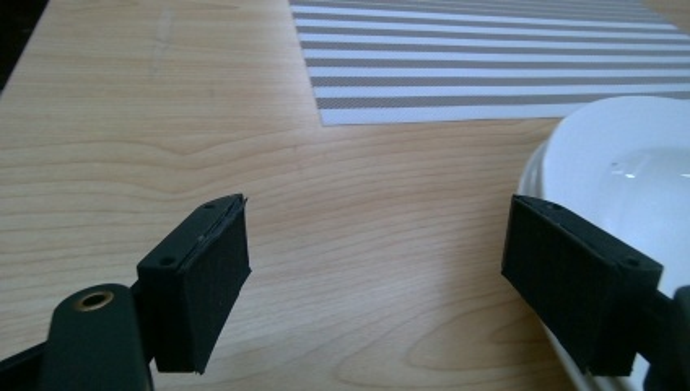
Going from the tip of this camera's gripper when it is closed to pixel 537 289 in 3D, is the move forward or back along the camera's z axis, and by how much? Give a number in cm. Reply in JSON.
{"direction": "back", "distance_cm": 3.0}

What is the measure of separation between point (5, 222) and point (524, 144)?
27.7cm

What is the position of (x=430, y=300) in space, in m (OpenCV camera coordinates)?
(0.037, 0.046, 0.154)

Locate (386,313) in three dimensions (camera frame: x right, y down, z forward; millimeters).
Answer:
(17, 49, 148)

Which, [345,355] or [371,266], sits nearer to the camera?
[345,355]

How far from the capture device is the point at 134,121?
0.621 feet

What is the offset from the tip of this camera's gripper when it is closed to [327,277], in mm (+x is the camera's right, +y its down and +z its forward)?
(-17, 28, 40)

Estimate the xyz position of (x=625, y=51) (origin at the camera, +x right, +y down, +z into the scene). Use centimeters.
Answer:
(28.3, -14.6, 35.4)

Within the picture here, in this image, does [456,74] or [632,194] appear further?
[456,74]

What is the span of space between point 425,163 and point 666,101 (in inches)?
4.95

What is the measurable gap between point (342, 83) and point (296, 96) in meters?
0.04

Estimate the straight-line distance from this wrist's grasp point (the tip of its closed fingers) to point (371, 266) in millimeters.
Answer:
53

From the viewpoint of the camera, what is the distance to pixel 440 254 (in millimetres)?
169

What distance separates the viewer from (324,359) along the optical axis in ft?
0.44

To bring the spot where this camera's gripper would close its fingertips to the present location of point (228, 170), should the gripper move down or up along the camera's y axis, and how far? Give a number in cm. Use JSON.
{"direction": "up", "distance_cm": 2.0}

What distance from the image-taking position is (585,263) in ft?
0.23

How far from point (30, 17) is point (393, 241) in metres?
0.28

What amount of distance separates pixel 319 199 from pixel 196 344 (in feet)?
0.38

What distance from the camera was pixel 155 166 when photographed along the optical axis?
0.570 feet

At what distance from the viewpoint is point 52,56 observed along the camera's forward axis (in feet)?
0.69

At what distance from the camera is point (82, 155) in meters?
0.17

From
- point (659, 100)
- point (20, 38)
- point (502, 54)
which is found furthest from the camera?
point (502, 54)

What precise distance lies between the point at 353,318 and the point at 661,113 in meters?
0.18

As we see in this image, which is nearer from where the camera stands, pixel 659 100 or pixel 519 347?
pixel 519 347

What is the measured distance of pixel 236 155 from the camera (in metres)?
0.19

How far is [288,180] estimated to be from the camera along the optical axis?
7.16 inches

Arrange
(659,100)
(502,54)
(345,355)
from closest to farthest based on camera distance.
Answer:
(345,355) < (659,100) < (502,54)
